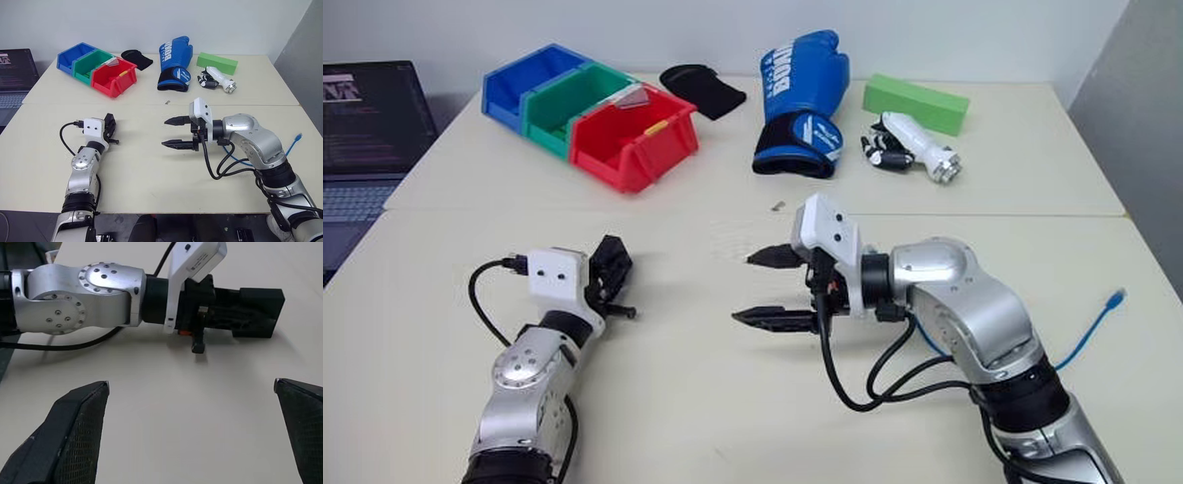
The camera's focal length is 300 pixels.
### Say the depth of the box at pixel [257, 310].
Roughly 31 centimetres.

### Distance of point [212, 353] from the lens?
Roughly 33 centimetres.

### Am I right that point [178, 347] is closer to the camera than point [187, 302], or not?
No.

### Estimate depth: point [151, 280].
Roughly 30 centimetres.

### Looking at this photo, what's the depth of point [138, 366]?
Roughly 32 centimetres.

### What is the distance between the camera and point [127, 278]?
Roughly 29 centimetres.

